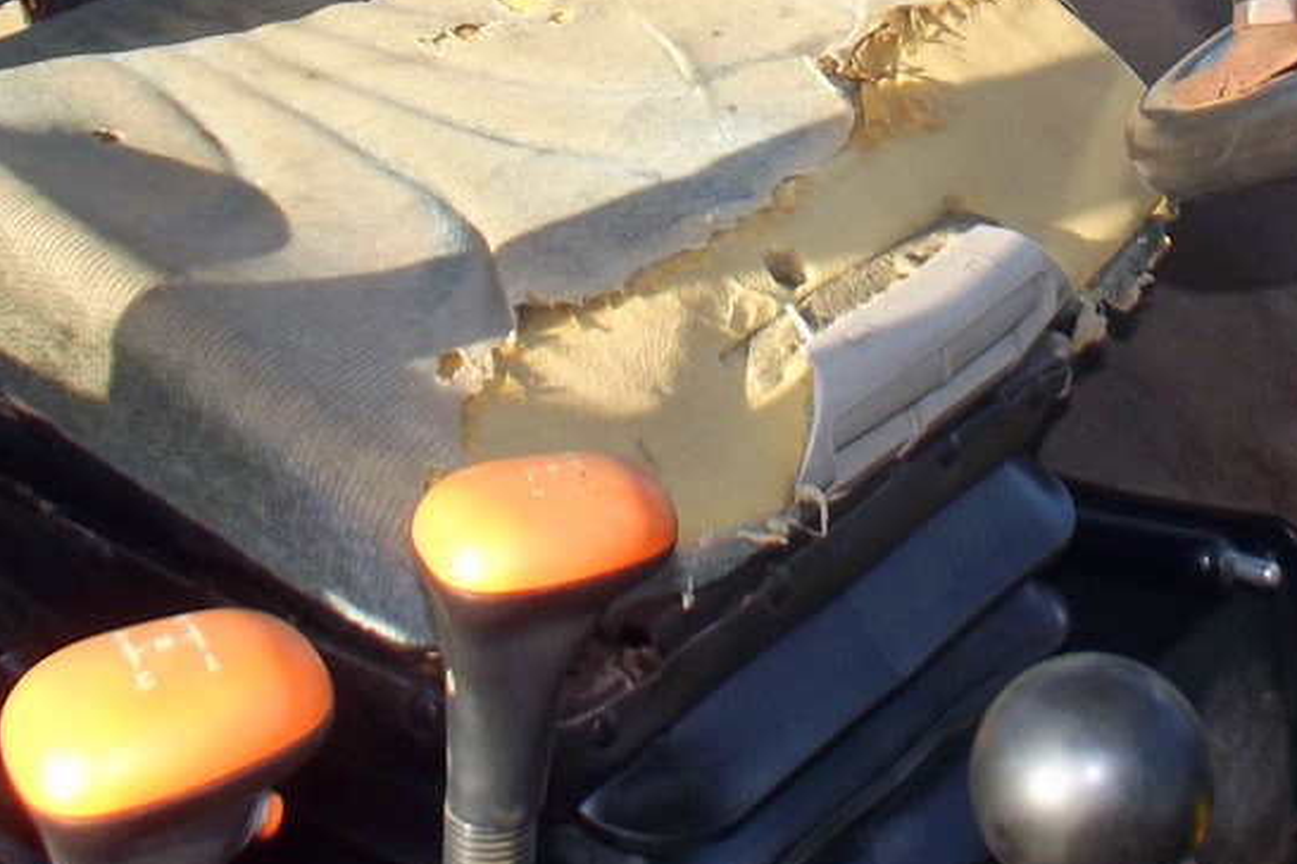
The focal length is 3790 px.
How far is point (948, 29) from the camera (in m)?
1.41
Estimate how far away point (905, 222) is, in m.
1.34
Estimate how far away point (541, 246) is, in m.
1.30
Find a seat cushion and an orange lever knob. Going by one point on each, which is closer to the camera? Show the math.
Seat cushion: pixel (465, 186), depth ≈ 134.7 cm
Orange lever knob: pixel (160, 715), depth ≈ 93.0 cm
Comparison: 93.0 < 134.7
Closer to the camera: orange lever knob
